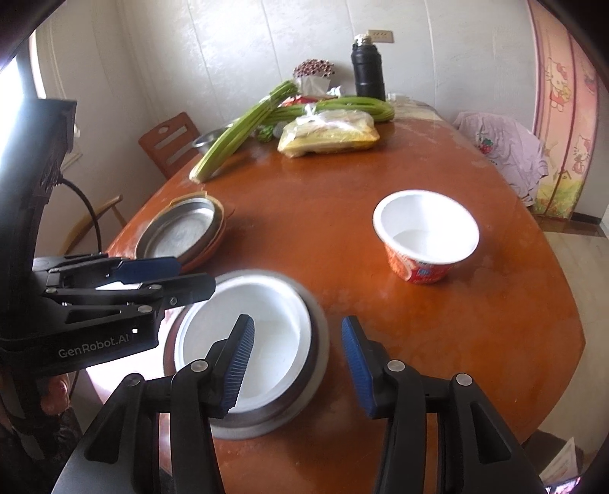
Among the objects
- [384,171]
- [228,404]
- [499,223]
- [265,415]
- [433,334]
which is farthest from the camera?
[384,171]

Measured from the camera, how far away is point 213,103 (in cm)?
105.2

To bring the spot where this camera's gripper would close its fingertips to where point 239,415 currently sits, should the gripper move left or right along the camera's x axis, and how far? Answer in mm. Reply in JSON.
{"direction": "left", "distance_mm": 40}

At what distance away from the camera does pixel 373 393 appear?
0.068 m

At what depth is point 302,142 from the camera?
434mm

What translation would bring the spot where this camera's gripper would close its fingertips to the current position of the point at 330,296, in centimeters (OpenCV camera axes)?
(2.9, -0.1, 9.9)

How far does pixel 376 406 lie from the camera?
0.064 meters

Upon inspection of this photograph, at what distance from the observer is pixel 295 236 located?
0.983 ft

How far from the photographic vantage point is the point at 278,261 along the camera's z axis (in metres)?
0.274

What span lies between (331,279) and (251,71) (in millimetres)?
1225

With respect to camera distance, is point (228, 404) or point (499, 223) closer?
point (228, 404)

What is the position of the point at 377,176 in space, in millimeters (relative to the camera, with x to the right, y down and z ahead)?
(129, -141, 365)

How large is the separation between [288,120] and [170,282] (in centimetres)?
58.6

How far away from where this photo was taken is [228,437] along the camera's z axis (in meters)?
0.113

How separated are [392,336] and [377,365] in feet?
0.404

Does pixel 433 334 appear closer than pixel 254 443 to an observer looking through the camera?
No

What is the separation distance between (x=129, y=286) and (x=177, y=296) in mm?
134

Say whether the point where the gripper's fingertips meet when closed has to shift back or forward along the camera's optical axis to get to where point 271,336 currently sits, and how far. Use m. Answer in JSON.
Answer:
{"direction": "forward", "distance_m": 0.077}

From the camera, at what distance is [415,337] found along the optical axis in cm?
18.1

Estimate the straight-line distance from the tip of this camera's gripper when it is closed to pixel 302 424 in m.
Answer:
0.093

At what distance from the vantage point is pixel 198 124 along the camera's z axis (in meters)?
1.156

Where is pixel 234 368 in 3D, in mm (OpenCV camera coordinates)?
(-26, 43, 83)

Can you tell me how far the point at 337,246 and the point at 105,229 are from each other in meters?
1.179

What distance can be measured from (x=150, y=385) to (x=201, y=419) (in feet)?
0.099

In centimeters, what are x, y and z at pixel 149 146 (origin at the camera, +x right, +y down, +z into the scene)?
(-75.4, -56.5, 89.0)

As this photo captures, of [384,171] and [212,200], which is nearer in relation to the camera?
[212,200]

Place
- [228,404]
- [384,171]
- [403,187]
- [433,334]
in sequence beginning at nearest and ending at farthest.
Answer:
1. [228,404]
2. [433,334]
3. [403,187]
4. [384,171]
